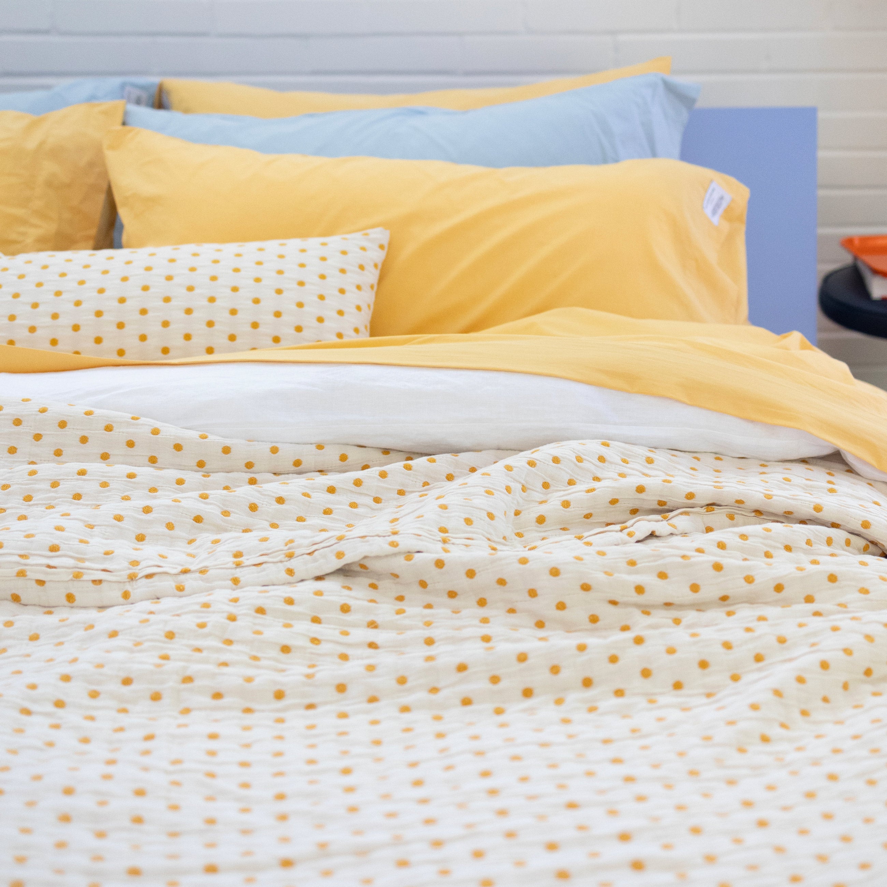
> What is the true length of the yellow pillow @ <460, 229>, not its size in pixels? Roughly is fine.
About 68 centimetres.
> If you measured the light blue pillow @ <466, 131> with a tape, what would you get along its longest side? Roughly is fine.
About 65 centimetres.
> The headboard and the yellow pillow @ <460, 229>: which of them is farther from the lens?
The headboard.
